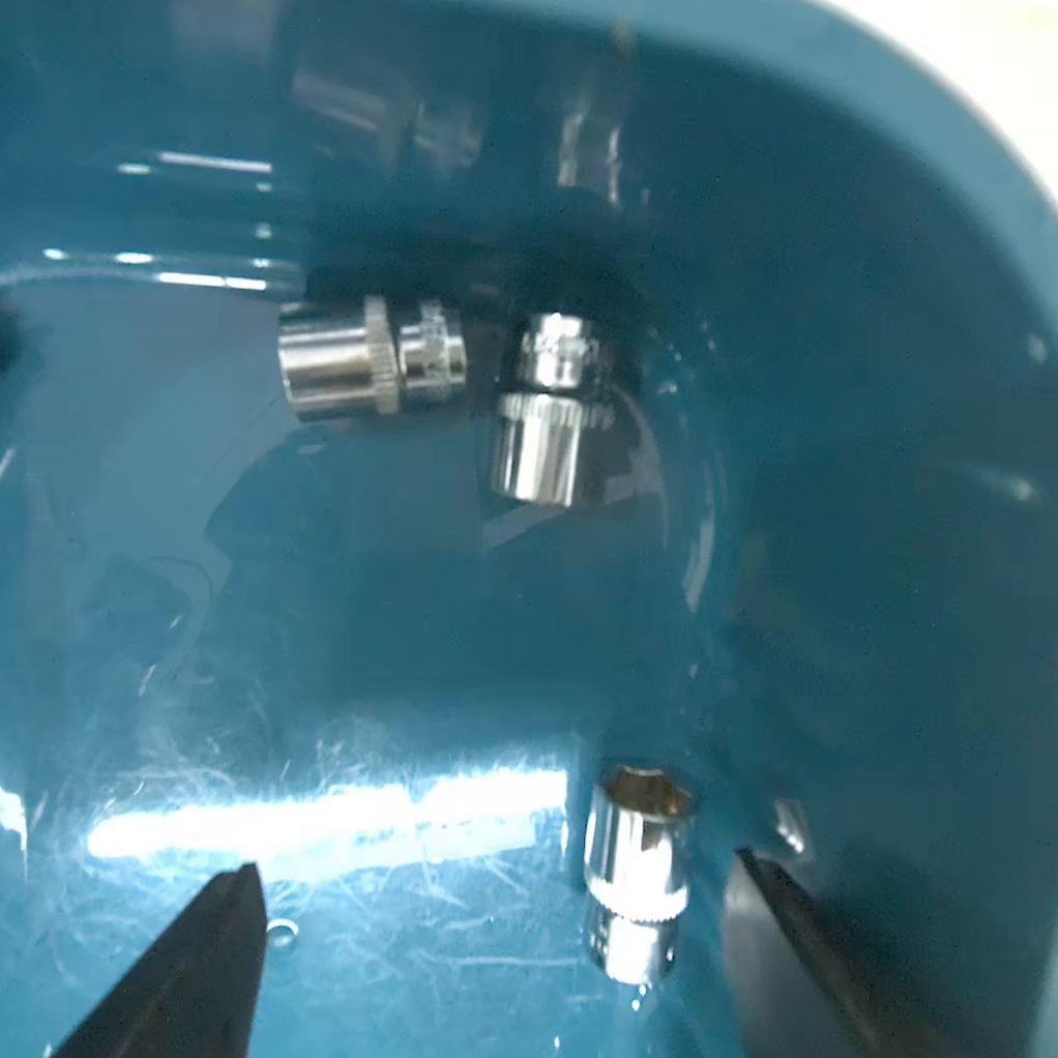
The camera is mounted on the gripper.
Tell me the distance from the camera to the chrome socket located at (639, 810).
The camera is 114 millimeters from the chrome socket located at (639, 810).

Give me the width of the chrome socket located at (639, 810), please.
Best guess: 17 millimeters.

